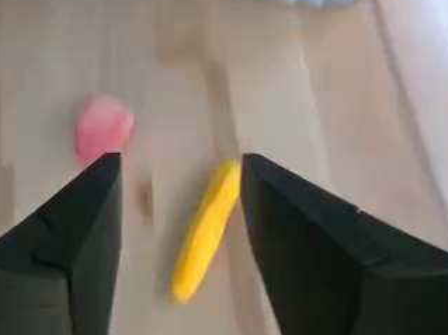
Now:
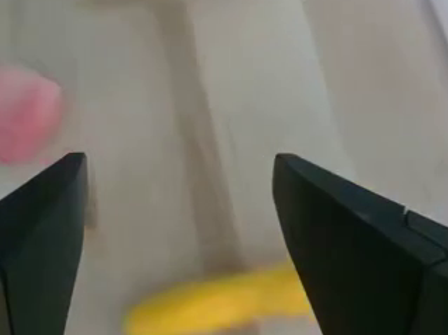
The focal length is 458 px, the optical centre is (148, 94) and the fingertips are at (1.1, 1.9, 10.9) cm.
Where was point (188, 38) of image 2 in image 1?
[225, 89]
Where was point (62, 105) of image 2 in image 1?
[134, 127]
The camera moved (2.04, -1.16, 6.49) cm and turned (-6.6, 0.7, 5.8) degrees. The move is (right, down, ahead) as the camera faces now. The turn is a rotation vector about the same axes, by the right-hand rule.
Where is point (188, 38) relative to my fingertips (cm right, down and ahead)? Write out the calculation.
Same point in image 1: (225, 89)
Lens distortion: small
Without the rotation = (225, 89) rotated by (6.6, -0.7, -5.8) degrees = (216, 29)
Disparity in x = 216 - 188 = 28 px
Pixels from centre = 216 - 148 = 68 px
Depth = (focal length * move right - pixels from centre * move ahead) / disparity = (458 * 2.04 - 68 * 6.49) / 28 = (934.32 - 441.32) / 28 = 493 / 28 = 17.6 cm
Right of the camera = (x - centre x) * depth / focal length = (188 - 148) * 17.6 / 458 = 1.5 cm
Down from the camera = (y - centre y) * depth / focal length = (38 - 94) * 17.6 / 458 = -2.2 cm
From the fingertips = (right, down, depth) - fingertips = (1.5, -2.2, 17.6) - (1.1, 1.9, 10.9) = (0.4, -4.1, 6.7) cm
Between the fingers? no
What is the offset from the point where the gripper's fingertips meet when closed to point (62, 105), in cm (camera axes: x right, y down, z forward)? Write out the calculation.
Same point in image 1: (134, 127)
Lens distortion: small
Without the rotation = (134, 127) rotated by (6.6, -0.7, -5.8) degrees = (129, 76)
Disparity in x = 129 - 62 = 67 px
Pixels from centre = 129 - 148 = -19 px
Depth = (focal length * move right - pixels from centre * move ahead) / disparity = (458 * 2.04 - (-19) * 6.49) / 67 = (934.32 - (-123.31)) / 67 = 1057.63 / 67 = 15.8 cm
Right of the camera = (x - centre x) * depth / focal length = (62 - 148) * 15.8 / 458 = -3.0 cm
Down from the camera = (y - centre y) * depth / focal length = (105 - 94) * 15.8 / 458 = 0.4 cm
From the fingertips = (right, down, depth) - fingertips = (-3.0, 0.4, 15.8) - (1.1, 1.9, 10.9) = (-4.1, -1.5, 4.9) cm
Between the fingers? no
